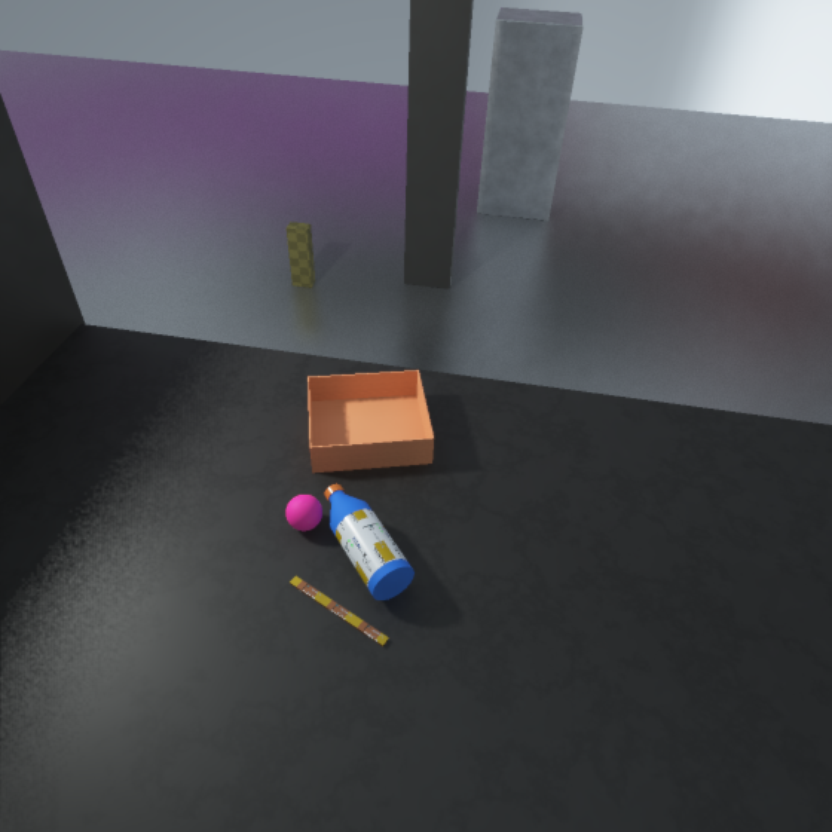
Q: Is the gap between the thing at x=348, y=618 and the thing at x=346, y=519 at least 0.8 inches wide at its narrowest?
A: yes
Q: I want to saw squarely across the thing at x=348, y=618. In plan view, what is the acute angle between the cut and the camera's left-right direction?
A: 57 deg
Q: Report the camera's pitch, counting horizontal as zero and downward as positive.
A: 42 deg
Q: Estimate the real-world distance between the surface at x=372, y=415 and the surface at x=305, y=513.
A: 11.6 inches
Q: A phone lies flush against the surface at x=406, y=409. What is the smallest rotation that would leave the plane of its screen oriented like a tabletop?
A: 0 deg
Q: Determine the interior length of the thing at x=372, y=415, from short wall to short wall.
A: 8.1 inches
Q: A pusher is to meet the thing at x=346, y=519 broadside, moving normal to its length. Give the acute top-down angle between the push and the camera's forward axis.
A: 59 deg
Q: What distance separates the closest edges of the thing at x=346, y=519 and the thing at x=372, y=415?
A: 2.7 inches
